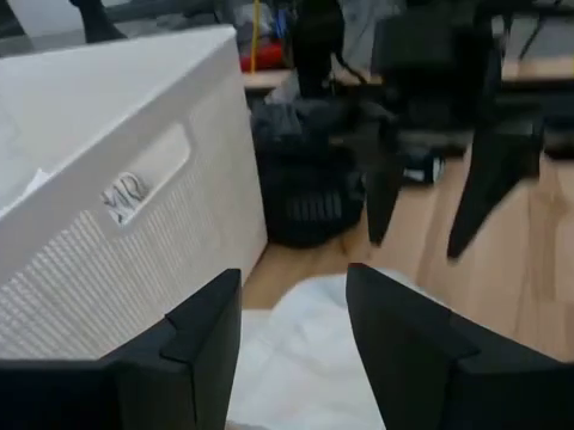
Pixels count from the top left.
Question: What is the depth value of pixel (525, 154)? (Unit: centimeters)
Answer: Around 23.7 cm.

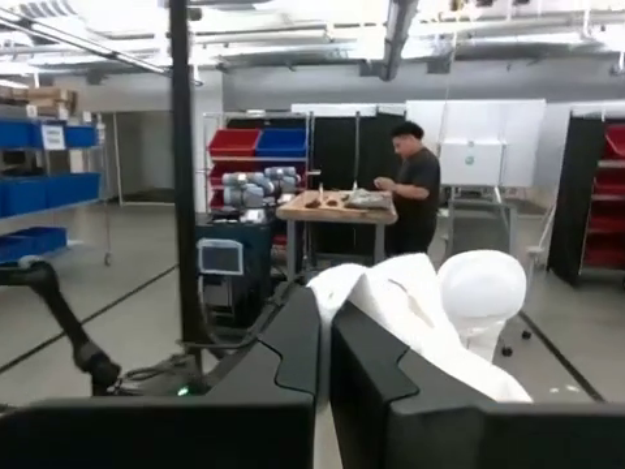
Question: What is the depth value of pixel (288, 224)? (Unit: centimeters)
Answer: Around 279.5 cm.

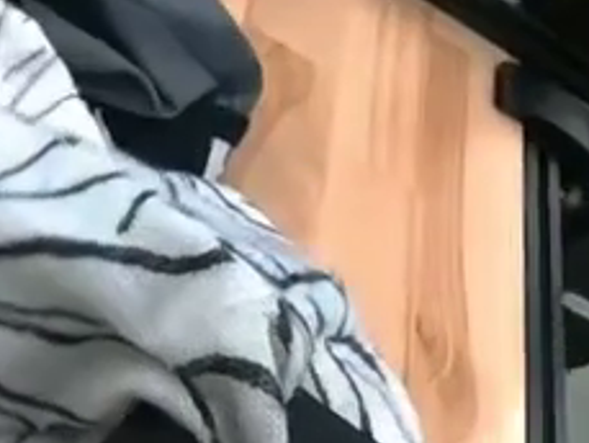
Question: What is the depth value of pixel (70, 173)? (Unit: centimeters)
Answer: Around 10.2 cm.

